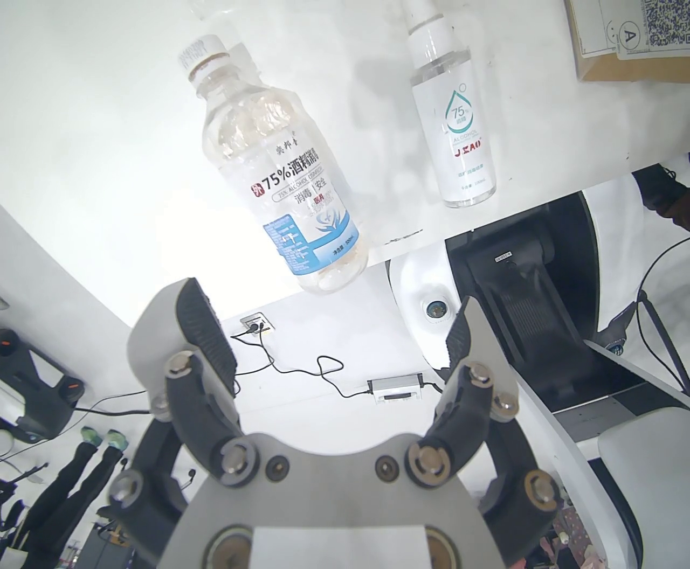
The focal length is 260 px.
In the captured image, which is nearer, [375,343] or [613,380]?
[613,380]

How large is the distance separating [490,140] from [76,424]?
2.78m

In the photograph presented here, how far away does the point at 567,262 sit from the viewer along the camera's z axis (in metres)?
0.60

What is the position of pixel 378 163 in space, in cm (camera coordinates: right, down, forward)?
(3.5, -10.0, 20.8)

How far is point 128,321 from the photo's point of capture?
0.32 meters

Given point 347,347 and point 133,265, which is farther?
point 347,347

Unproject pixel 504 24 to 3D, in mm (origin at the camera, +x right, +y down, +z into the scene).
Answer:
(112, -174, 152)

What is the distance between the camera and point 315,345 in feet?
4.00

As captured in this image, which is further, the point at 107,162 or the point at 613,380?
the point at 613,380

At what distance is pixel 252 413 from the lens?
157.7cm

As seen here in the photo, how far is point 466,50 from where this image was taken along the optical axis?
0.15m

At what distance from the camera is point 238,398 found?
1493 mm

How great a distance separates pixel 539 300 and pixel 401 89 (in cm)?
68.7

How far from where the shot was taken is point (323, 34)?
16.1 cm

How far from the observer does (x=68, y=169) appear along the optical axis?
0.706ft

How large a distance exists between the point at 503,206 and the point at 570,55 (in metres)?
0.11

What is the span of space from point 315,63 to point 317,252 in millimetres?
131
